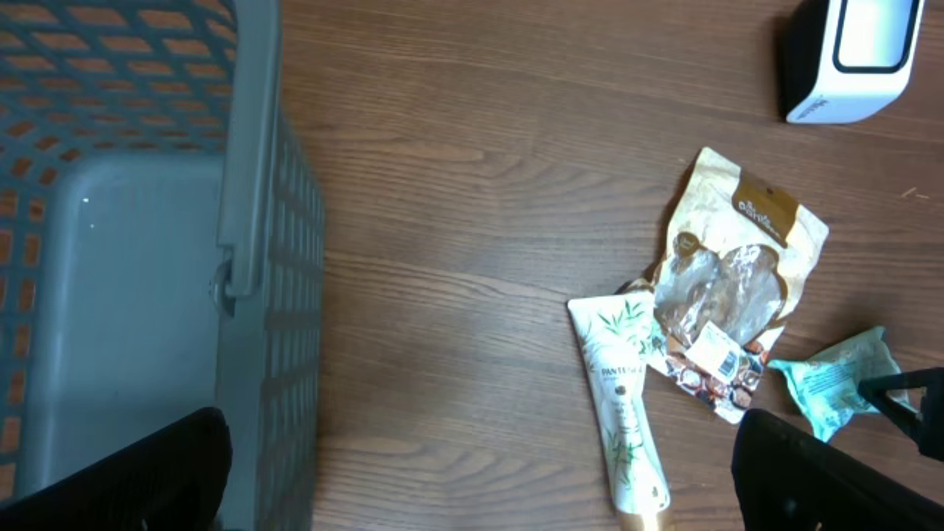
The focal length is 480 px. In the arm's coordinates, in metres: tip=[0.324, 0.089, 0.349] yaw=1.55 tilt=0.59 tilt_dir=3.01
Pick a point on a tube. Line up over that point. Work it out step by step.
Tube: pixel (617, 329)
Spot straight below the gripper: (444, 351)
Gap right in the picture ≈ 0.155 m
Gap up in the picture ≈ 0.022 m
Picture right, in the arm's axes = (cos(yaw), sin(yaw)) = (cos(1.55), sin(1.55)) = (0.021, 1.000)
Picture up, in the arm's axes = (-sin(yaw), cos(yaw)) = (-1.000, 0.021)
Move = gap right * picture right + gap up * picture up = 0.155 * (0.021, 1.000) + 0.022 * (-1.000, 0.021) = (-0.019, 0.155) m
New position = tip + move = (0.324, 0.089) + (-0.019, 0.155) = (0.305, 0.244) m
Length of the move = sqrt((-0.019)^2 + 0.155^2) = 0.156 m
Lined up before the move (within 0.02 m)? 0.156 >= 0.02, so no
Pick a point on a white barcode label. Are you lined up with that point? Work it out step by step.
White barcode label: pixel (713, 353)
Spot straight below the gripper: (444, 351)
Gap right in the picture ≈ 0.244 m
Gap up in the picture ≈ 0.001 m
Picture right, in the arm's axes = (cos(yaw), sin(yaw)) = (cos(1.55), sin(1.55)) = (0.021, 1.000)
Picture up, in the arm's axes = (-sin(yaw), cos(yaw)) = (-1.000, 0.021)
Move = gap right * picture right + gap up * picture up = 0.244 * (0.021, 1.000) + 0.001 * (-1.000, 0.021) = (0.004, 0.244) m
New position = tip + move = (0.324, 0.089) + (0.004, 0.244) = (0.328, 0.333) m
Length of the move = sqrt(0.004^2 + 0.244^2) = 0.244 m
Lined up (within 0.02 m)? 0.244 >= 0.02, so no
